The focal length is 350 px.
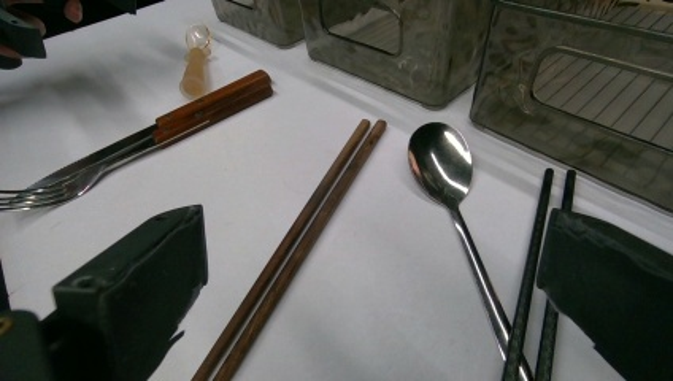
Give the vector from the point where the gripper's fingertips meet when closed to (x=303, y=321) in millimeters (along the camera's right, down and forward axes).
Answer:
(-23, 51, 39)

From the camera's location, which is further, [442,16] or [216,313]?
[442,16]

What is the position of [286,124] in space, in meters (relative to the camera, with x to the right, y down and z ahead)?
(-0.037, -0.049, 0.255)

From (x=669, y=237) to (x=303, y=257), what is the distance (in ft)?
0.555

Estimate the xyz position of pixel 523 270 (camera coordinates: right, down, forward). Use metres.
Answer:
(0.084, 0.036, 0.154)

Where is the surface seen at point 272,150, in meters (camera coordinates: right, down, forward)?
(-0.044, -0.028, 0.236)

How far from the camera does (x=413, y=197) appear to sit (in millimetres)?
191

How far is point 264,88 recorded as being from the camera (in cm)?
27.9

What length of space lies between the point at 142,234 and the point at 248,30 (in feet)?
1.197

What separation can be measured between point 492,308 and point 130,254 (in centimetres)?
13.5

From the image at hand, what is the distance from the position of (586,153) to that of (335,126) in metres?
0.149

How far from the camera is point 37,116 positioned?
317 mm

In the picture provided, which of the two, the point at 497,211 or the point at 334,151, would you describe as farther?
the point at 334,151

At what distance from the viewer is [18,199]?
225 mm

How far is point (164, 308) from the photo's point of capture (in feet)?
0.225

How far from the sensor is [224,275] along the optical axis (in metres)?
0.172

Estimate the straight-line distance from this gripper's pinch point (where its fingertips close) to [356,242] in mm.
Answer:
67

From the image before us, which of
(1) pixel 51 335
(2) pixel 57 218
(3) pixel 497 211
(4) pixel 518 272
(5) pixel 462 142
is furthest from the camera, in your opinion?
(2) pixel 57 218

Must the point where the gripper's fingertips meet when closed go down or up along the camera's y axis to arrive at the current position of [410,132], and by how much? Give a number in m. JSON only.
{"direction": "up", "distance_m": 0.045}

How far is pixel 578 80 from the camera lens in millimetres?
242

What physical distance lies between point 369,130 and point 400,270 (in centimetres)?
10.8

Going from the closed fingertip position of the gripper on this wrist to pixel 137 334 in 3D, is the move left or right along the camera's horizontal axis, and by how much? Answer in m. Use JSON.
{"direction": "left", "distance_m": 0.044}

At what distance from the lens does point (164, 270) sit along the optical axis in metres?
0.069

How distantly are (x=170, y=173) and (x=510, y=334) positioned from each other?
0.217 meters

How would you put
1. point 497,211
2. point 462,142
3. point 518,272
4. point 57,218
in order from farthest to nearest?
point 57,218 → point 462,142 → point 497,211 → point 518,272

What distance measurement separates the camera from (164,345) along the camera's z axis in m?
0.070
